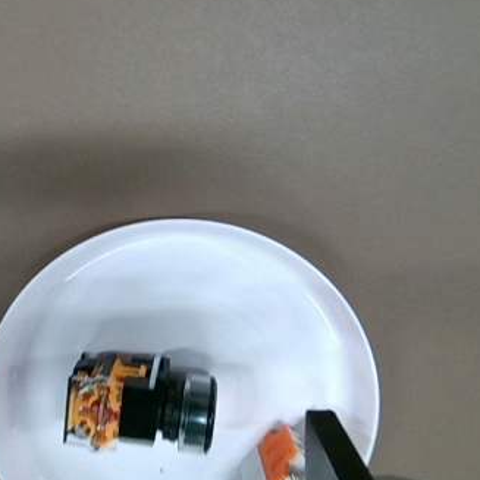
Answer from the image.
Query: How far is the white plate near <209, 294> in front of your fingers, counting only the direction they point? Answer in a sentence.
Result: To be level with the white plate near <209, 294>, the gripper must still advance 0.107 m.
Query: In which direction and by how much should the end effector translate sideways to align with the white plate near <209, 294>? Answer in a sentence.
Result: Laterally, the white plate near <209, 294> lies away from the gripper tips by 0.028 m right.
